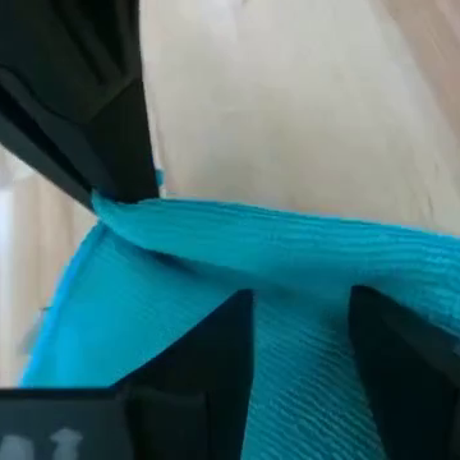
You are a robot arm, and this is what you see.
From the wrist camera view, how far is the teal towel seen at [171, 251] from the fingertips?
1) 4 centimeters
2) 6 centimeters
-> 1
